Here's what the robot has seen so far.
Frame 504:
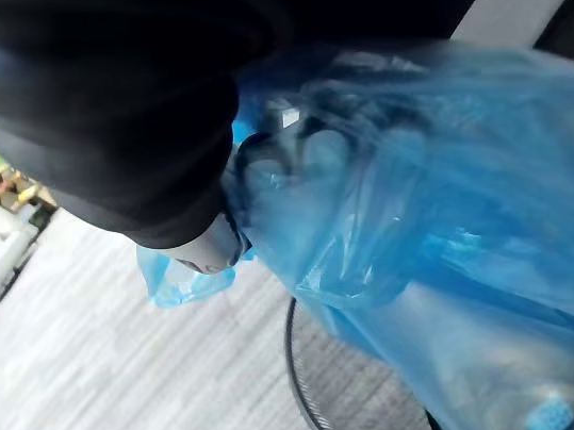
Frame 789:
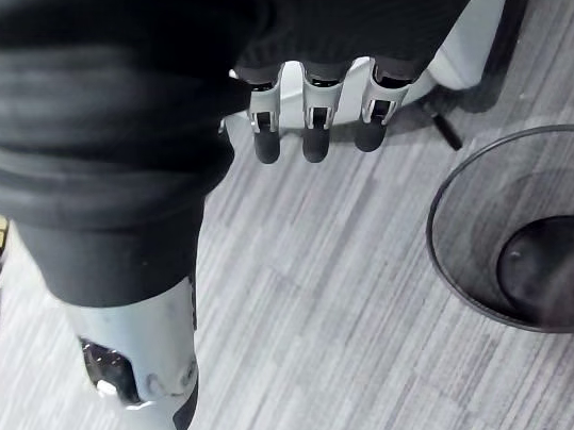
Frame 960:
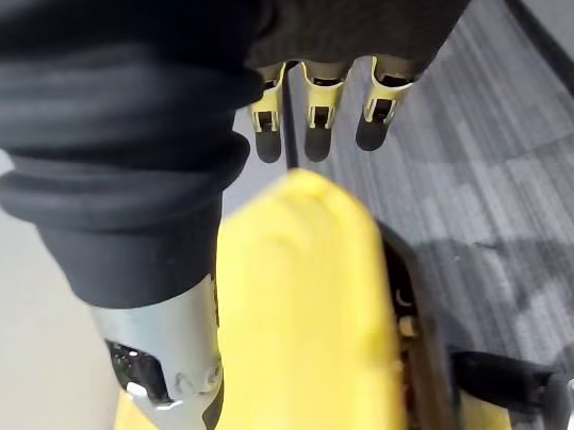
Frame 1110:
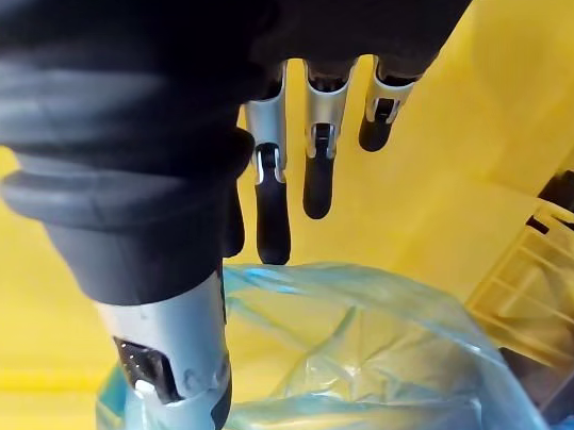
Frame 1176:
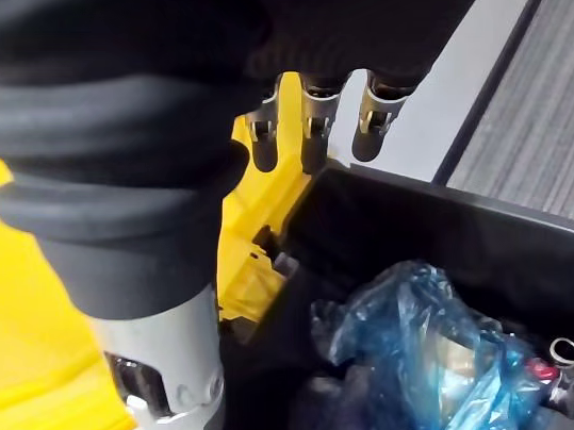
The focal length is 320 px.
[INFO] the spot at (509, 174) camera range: 69 cm
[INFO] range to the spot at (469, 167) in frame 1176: 74 cm
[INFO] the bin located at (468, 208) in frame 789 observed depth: 66 cm
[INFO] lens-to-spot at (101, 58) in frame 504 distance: 10 cm
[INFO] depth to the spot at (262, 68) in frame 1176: 6 cm
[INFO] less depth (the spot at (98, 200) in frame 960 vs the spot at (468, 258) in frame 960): the spot at (98, 200) in frame 960
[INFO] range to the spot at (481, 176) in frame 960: 64 cm
